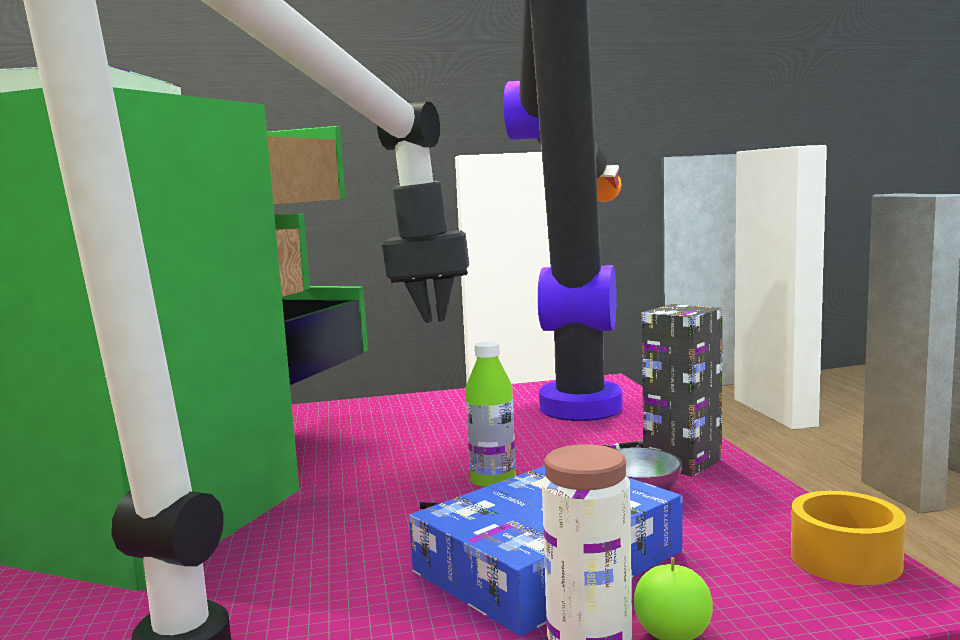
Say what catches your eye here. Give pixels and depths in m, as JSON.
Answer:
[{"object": "box", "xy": [683, 383], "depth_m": 0.941}, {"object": "bottle", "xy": [490, 418], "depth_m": 0.937}]

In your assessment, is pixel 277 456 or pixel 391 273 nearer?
pixel 277 456

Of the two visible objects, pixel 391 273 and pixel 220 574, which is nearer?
pixel 220 574

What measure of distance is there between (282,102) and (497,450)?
2.410 m

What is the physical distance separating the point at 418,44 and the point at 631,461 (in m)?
2.539

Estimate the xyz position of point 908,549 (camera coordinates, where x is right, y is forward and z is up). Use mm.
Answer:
(1108, 2055, -593)

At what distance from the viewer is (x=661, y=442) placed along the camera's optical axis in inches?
38.41

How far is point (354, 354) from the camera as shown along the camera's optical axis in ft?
3.690

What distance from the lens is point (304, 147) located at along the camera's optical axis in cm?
100.1

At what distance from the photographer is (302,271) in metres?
1.001

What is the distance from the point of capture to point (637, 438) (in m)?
1.100

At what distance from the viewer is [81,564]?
762mm

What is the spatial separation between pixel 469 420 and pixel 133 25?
8.288 feet

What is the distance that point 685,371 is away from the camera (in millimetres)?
937

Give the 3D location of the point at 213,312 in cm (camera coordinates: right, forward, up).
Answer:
(-27.5, 82.1, 0.8)

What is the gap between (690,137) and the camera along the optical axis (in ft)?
11.486

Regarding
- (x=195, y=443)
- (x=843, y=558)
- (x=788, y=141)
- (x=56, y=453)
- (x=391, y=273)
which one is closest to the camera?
(x=843, y=558)

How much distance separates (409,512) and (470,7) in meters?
2.687
